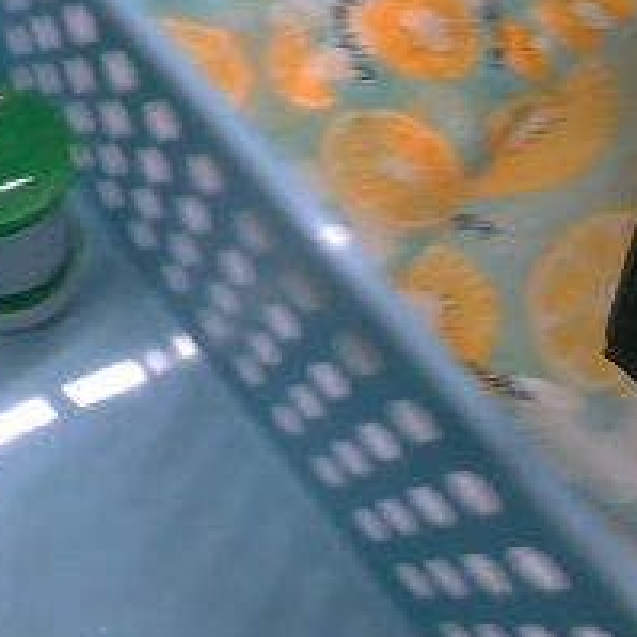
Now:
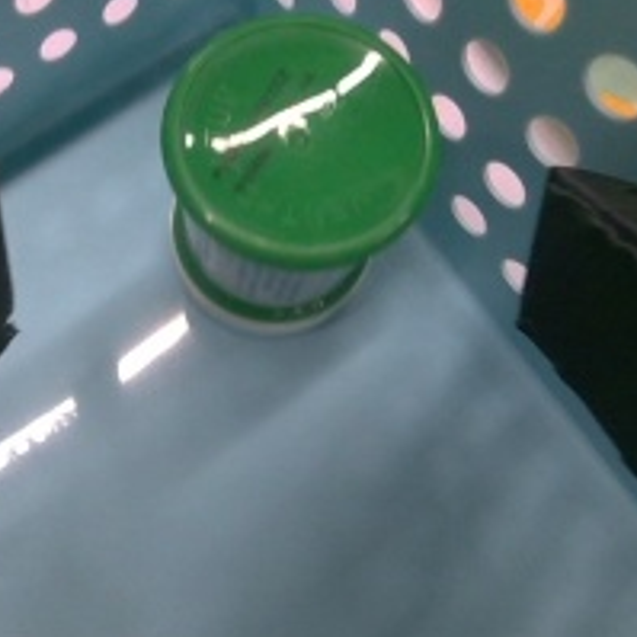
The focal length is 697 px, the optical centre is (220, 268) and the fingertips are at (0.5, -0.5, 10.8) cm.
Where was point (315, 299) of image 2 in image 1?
[44, 283]
